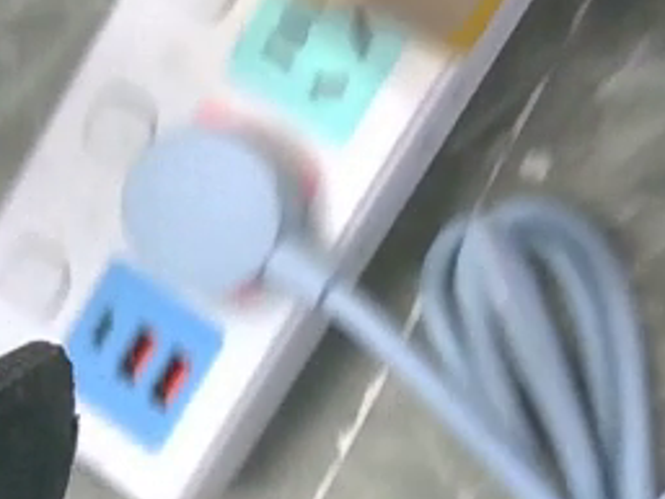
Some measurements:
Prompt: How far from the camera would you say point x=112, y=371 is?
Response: 26.8 cm

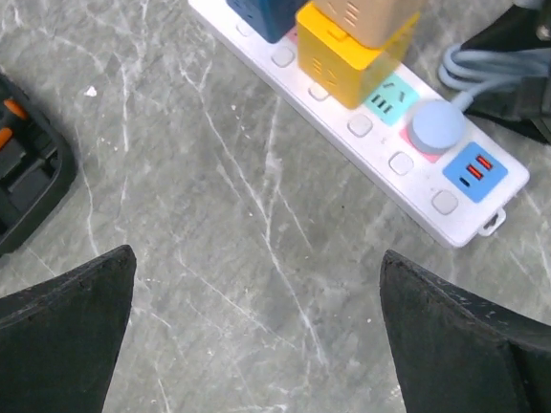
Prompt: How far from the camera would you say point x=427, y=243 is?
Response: 32.4 cm

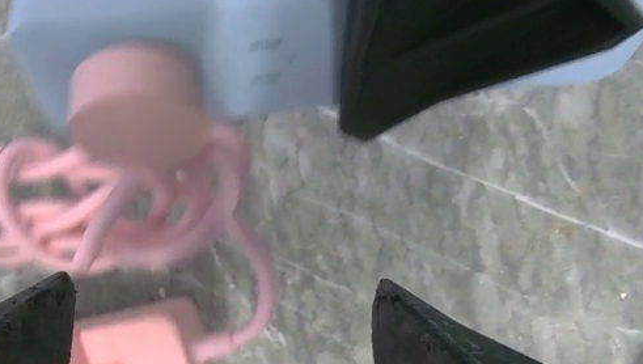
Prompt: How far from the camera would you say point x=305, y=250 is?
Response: 28.0 cm

